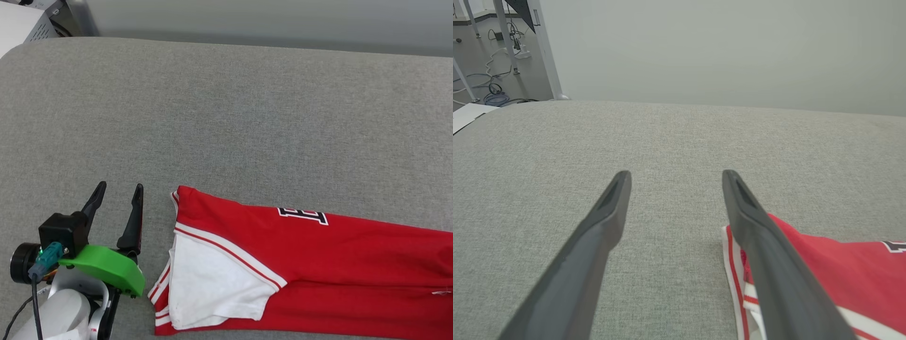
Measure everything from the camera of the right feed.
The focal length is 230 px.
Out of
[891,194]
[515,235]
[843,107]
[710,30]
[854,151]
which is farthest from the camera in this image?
[843,107]

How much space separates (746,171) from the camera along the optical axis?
10.70 inches

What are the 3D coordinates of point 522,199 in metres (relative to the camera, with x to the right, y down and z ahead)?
(-0.159, 0.030, 0.223)

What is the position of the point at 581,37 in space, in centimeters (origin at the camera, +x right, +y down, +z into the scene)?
(-23.9, -32.3, 53.2)

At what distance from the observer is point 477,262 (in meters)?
0.177

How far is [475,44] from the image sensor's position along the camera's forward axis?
1.666 meters

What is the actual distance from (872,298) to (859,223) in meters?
0.083

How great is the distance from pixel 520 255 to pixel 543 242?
0.066 feet

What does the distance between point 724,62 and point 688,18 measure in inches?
5.41

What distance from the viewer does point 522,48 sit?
4.950 ft

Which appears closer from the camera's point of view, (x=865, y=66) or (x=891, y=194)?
(x=891, y=194)

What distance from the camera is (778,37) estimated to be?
53.6 cm

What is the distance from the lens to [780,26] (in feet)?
1.704

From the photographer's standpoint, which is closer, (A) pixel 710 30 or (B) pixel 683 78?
(A) pixel 710 30

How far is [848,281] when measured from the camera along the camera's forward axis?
17.1cm

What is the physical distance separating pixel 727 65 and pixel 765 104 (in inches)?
6.42

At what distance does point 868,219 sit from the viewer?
236 mm

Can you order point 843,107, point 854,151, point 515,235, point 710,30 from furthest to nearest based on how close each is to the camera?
point 843,107, point 710,30, point 854,151, point 515,235

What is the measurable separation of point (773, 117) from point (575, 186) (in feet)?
1.061

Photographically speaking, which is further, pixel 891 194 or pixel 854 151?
pixel 854 151

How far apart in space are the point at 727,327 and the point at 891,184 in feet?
0.855

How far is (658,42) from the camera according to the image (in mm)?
542

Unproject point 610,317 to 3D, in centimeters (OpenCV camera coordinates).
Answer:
(-4.9, 10.5, 16.1)
